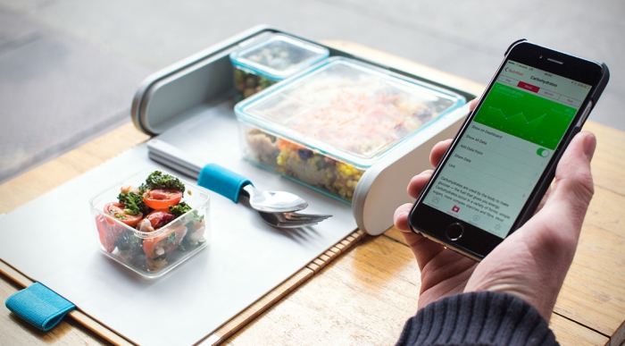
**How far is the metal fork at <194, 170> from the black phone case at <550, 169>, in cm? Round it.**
about 28 cm

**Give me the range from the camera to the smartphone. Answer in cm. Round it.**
about 58 cm

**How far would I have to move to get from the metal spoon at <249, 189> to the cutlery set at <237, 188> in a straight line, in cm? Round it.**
about 1 cm

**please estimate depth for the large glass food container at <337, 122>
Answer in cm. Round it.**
about 73 cm

